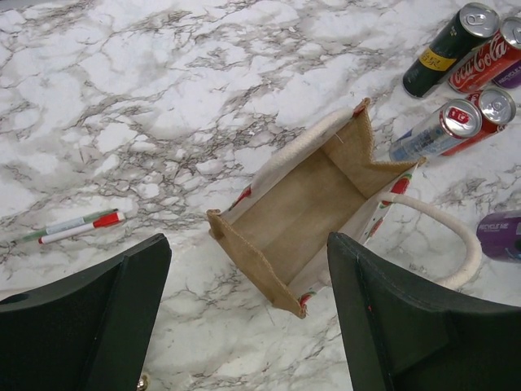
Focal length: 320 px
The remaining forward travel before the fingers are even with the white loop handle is 2.4 centimeters.
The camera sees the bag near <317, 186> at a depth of 48.1 centimeters.
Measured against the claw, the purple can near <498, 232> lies right.
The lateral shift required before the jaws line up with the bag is 9.1 centimeters to the right.
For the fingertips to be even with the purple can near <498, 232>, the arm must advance 13.3 centimeters.
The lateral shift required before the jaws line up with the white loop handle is 15.4 centimeters to the right.
